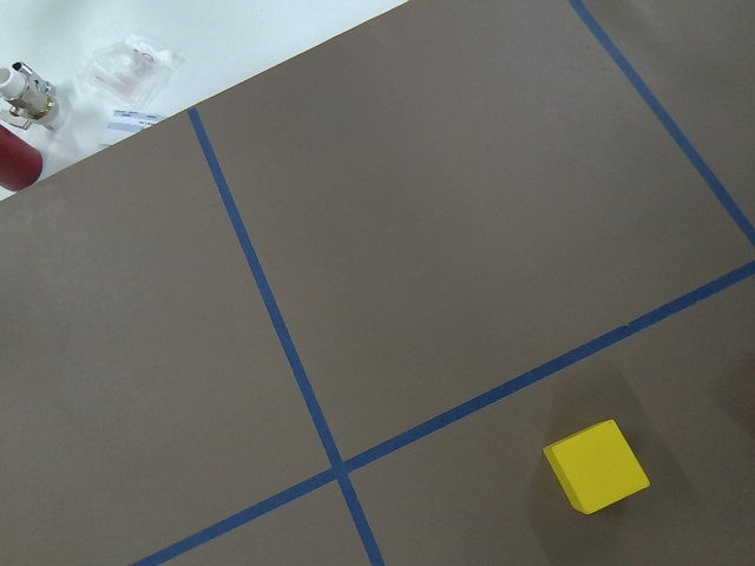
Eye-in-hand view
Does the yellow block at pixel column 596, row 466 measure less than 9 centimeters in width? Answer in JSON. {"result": true}
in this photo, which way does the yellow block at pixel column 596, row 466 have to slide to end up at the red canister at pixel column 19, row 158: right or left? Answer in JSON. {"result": "left"}
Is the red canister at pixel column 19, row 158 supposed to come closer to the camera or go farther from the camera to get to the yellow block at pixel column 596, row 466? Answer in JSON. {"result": "closer"}
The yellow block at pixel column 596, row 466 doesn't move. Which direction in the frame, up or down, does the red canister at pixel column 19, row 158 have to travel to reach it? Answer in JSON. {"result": "down"}
